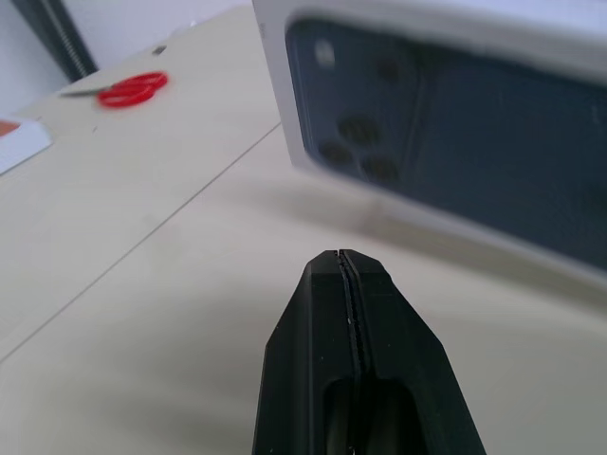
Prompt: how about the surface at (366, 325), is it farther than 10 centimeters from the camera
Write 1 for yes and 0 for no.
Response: 0

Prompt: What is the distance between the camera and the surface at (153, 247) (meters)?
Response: The camera is 0.240 meters from the surface at (153, 247).

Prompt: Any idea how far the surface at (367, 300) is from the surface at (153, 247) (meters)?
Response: Approximately 0.202 meters.

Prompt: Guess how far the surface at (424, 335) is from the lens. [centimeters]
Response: Around 6.6 centimeters.

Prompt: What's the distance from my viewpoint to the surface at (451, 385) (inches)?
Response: 2.3 inches or so.

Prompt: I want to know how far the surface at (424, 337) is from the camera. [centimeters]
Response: 6.6 centimeters, roughly.

